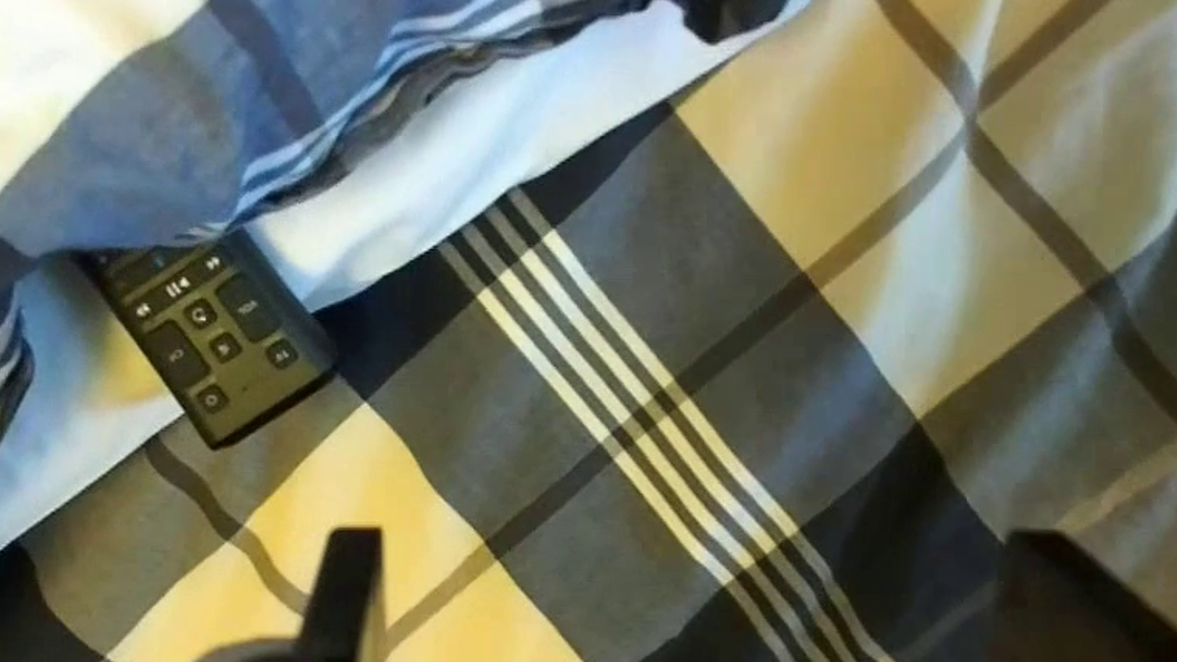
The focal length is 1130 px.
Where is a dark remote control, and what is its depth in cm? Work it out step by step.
Position in the image: (229, 334)
Edges: (148, 356), (271, 268)
Size in pixels = √((271 - 148)² + (356 - 268)²) = 151 px
Real size ≈ 4.7 cm
Distance = focal length · real size / size in pixels = 1130 · 4.7 / 151 = 35.2 cm
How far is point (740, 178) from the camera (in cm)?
40.7
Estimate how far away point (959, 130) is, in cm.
39.4
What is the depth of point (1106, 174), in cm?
39.2
